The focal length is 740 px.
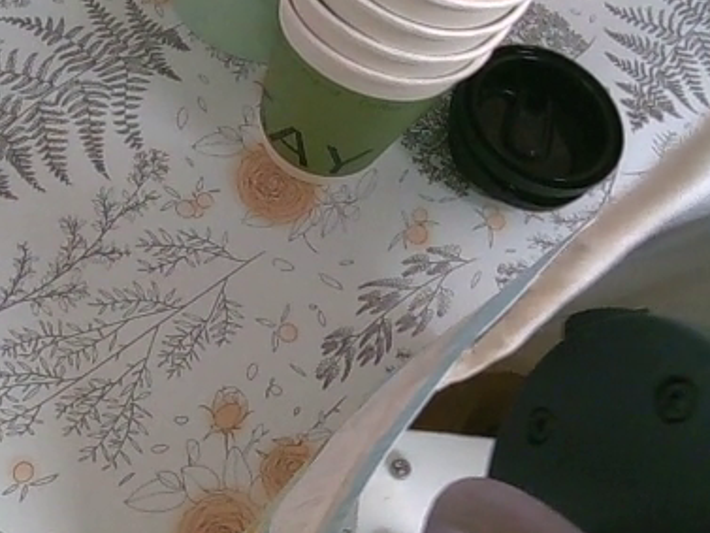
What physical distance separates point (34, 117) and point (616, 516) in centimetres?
32.5

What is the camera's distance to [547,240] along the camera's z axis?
1.363ft

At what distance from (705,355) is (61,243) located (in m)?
0.292

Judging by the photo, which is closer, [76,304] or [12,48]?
[76,304]

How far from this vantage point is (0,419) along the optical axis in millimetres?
291

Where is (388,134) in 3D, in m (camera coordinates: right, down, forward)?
(0.014, -0.058, 0.336)

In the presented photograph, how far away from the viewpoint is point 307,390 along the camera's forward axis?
0.341 metres

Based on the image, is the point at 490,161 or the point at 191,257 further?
the point at 490,161

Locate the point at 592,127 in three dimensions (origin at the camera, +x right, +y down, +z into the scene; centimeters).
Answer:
(12.5, -7.4, 41.3)

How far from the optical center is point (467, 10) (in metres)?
0.247

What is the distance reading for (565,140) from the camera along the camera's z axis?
417mm

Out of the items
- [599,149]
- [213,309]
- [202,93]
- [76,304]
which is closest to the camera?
[76,304]

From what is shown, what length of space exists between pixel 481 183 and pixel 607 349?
0.289 metres

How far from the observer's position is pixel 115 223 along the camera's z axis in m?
0.338

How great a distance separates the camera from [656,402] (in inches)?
3.96

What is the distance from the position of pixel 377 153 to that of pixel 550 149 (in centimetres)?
11.0

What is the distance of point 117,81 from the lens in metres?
0.364

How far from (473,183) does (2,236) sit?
24.4 centimetres

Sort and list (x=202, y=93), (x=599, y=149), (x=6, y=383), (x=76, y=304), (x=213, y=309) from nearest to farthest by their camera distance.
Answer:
(x=6, y=383), (x=76, y=304), (x=213, y=309), (x=202, y=93), (x=599, y=149)

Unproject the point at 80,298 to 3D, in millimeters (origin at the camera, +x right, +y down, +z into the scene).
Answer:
(-124, 14, 320)

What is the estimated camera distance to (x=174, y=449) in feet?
1.021

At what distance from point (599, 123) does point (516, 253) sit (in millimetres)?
82

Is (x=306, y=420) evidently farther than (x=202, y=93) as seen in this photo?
No
